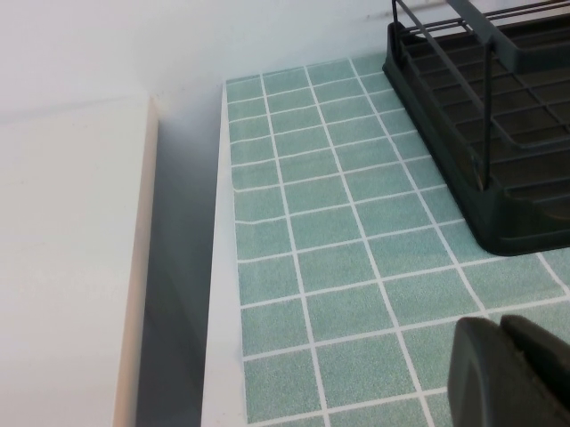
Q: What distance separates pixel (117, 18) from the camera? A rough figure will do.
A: 0.57 m
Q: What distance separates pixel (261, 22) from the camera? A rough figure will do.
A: 0.58 m
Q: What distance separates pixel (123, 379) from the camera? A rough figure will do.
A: 0.33 m
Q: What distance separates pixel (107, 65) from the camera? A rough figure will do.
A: 0.60 m
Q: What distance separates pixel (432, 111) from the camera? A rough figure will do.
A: 0.44 m
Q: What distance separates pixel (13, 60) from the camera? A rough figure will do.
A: 0.59 m
